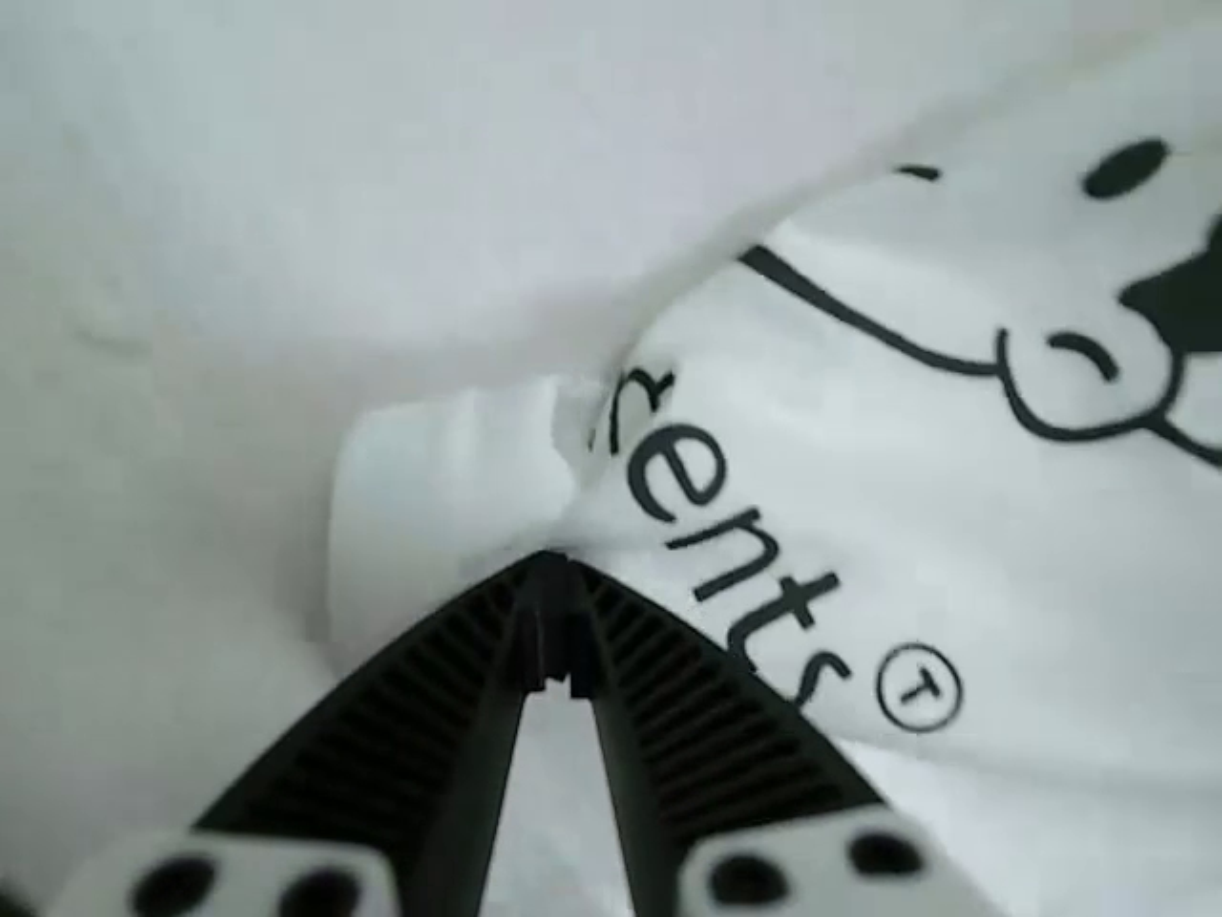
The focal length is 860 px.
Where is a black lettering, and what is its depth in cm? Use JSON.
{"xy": [663, 440], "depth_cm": 13.4}
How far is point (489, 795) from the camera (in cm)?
10.4
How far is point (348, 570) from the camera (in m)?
0.151
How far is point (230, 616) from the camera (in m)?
0.155
